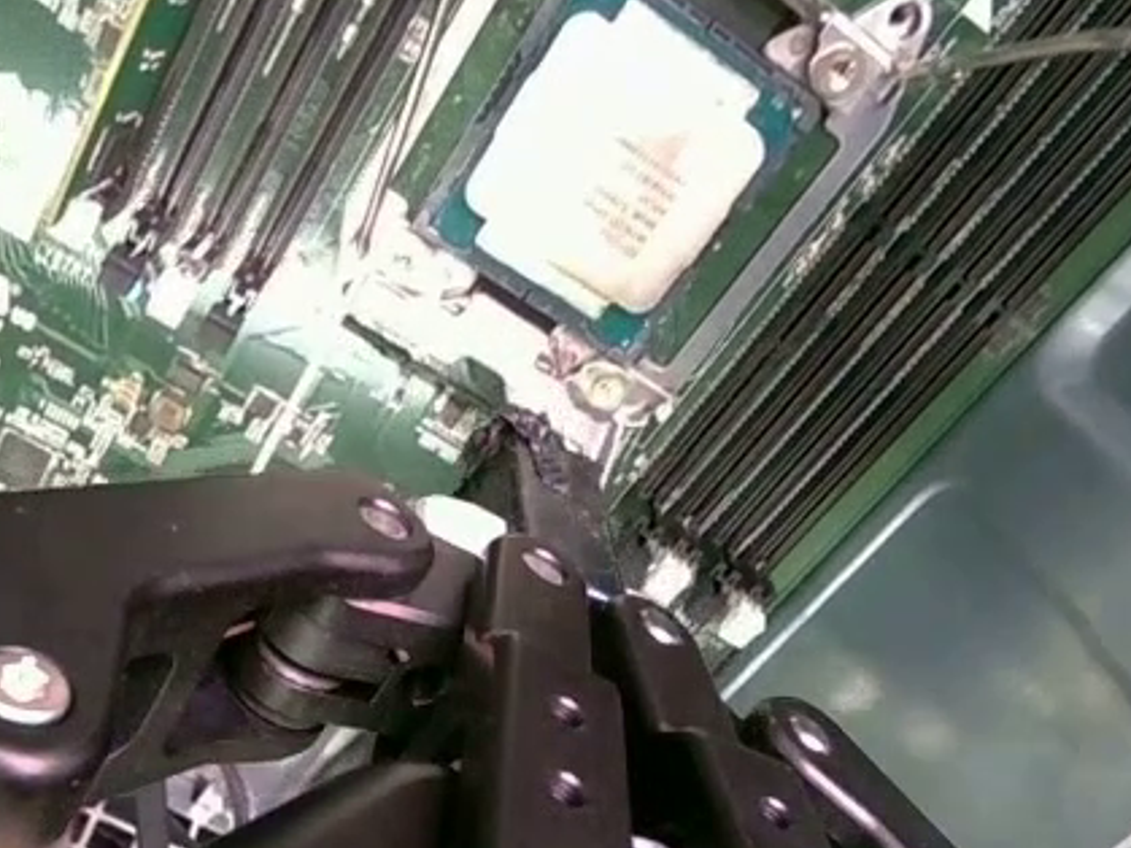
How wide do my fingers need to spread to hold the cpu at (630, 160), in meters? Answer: roughly 0.04 m
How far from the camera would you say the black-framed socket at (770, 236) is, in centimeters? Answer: Approximately 20 cm.
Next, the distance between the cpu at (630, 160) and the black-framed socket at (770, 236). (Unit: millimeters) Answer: Looks like 33 mm.
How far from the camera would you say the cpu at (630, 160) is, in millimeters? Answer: Somewhere near 192 mm.
